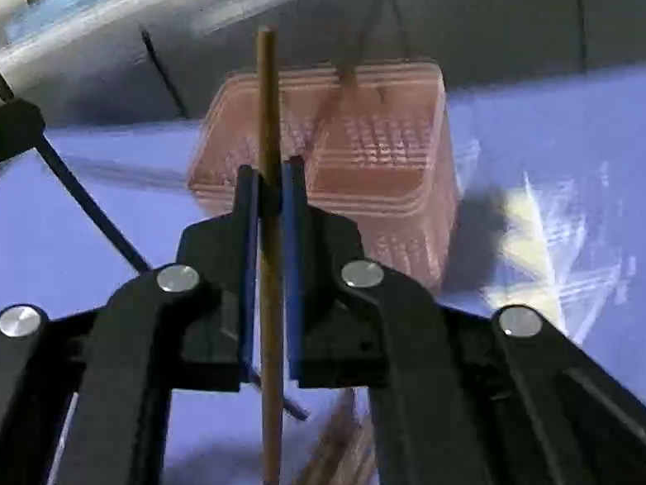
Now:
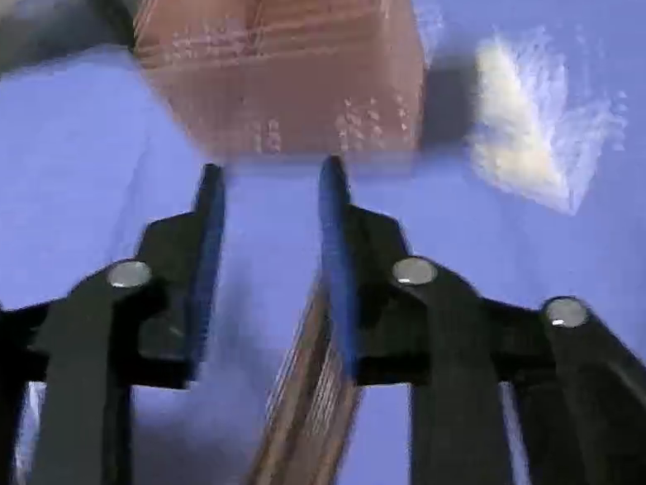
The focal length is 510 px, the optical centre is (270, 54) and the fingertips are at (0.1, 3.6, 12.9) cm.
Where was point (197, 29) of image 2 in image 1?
[250, 157]
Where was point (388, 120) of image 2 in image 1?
[418, 265]
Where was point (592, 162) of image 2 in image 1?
[595, 311]
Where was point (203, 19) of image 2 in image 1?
[257, 148]
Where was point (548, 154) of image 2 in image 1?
[557, 300]
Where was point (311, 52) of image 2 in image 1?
[360, 213]
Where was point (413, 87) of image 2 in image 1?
[445, 228]
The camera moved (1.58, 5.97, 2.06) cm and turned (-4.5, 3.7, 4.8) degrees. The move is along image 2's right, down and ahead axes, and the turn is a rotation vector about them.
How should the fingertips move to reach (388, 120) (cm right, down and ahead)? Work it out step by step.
Same point in image 1: (418, 265)
Lens distortion: too large to triangulate
Estimated depth ≈ 27.1 cm
Right of the camera ≈ 6.4 cm
Down from the camera ≈ 3.6 cm
Offset = (right, down, depth) − fingertips = (6.4, 3.6, 27.1) − (0.1, 3.6, 12.9) = (6.3, 0.0, 14.2) cm
Is that point where the fingertips would close? no
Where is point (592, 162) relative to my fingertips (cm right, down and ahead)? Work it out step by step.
Same point in image 1: (595, 311)
Lens distortion: too large to triangulate
Estimated depth ≈ 22.7 cm
Right of the camera ≈ 17.1 cm
Down from the camera ≈ 5.7 cm
Offset = (right, down, depth) − fingertips = (17.1, 5.7, 22.7) − (0.1, 3.6, 12.9) = (17.0, 2.1, 9.8) cm
Is that point where the fingertips would close? no
